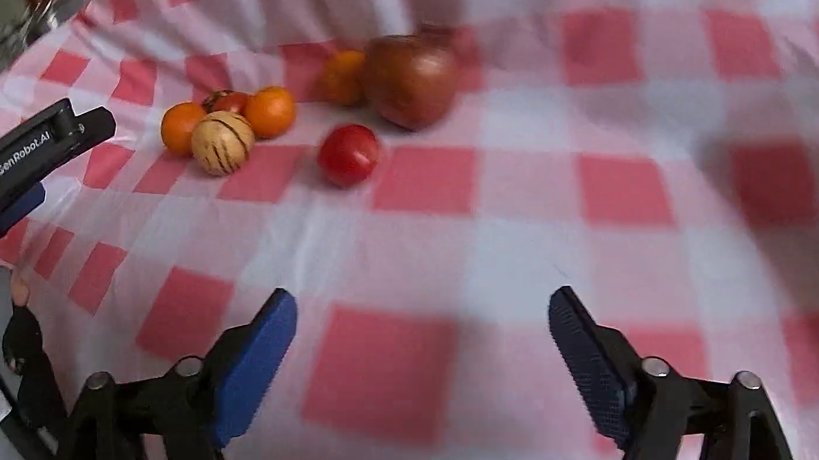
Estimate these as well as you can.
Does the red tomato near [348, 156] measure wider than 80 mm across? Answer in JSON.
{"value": false}
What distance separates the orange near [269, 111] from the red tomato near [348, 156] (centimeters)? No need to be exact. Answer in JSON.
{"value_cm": 9}
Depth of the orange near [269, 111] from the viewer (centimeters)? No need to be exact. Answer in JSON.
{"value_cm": 24}
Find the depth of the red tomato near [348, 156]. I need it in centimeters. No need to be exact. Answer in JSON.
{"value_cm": 19}
